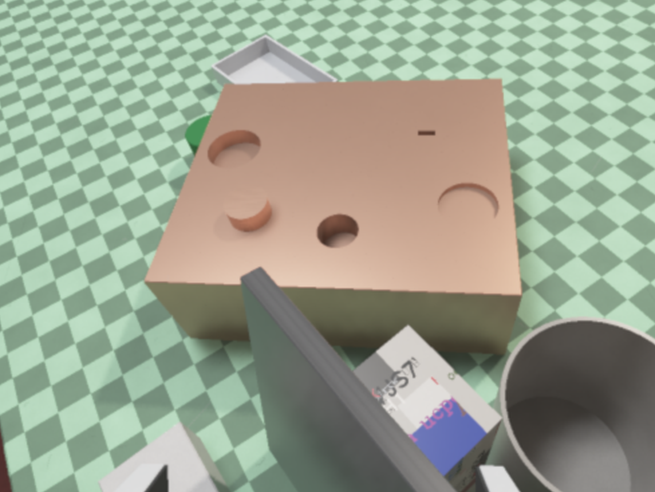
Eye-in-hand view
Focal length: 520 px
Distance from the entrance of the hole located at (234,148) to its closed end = 0.01 meters
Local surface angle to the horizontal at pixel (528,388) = 89 degrees
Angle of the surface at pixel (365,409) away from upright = 78 degrees
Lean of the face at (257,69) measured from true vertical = 89 degrees
